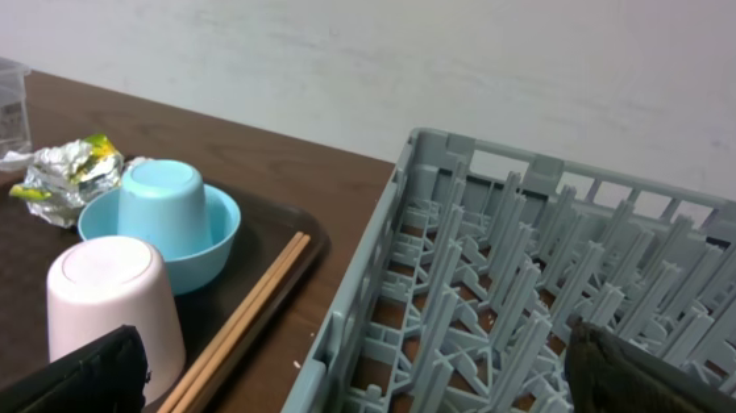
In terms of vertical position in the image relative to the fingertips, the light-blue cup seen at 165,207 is further up.
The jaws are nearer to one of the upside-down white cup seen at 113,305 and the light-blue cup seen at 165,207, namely the upside-down white cup.
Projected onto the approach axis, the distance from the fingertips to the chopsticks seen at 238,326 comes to 16.9 centimetres.
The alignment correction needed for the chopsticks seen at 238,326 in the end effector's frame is 7.8 centimetres to the left and 13.4 centimetres down.
